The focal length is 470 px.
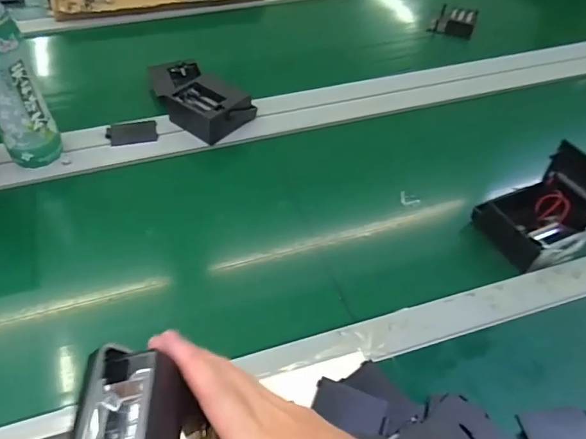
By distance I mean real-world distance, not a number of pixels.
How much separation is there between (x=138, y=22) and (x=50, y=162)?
372 mm

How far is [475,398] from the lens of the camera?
0.41 metres

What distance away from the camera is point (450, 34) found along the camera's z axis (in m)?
0.92

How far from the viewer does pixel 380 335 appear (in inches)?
17.77

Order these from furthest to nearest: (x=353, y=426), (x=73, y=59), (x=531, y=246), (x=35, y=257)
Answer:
(x=73, y=59)
(x=35, y=257)
(x=531, y=246)
(x=353, y=426)

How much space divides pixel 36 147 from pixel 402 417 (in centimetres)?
50.4

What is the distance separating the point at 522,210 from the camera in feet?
1.92

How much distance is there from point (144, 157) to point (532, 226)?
19.30 inches

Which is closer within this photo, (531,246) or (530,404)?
(530,404)

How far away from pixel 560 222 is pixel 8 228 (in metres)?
0.70

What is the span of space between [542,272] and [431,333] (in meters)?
0.17

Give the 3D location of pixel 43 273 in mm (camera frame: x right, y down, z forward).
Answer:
(-368, 80, 665)

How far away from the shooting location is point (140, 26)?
0.83 meters

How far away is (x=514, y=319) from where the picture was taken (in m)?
0.48

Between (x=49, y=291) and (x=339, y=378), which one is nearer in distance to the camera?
(x=339, y=378)

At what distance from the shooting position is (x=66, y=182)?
63.4cm

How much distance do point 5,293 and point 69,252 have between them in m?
0.11

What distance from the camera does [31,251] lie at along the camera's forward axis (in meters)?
0.65

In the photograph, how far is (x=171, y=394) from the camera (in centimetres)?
23.2

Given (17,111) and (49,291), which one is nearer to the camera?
(17,111)

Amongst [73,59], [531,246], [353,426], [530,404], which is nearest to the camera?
[353,426]

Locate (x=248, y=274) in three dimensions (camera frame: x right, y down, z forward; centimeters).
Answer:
(-5.9, 7.2, 60.0)

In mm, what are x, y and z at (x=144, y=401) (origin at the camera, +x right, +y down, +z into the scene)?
(-71, 87, 213)
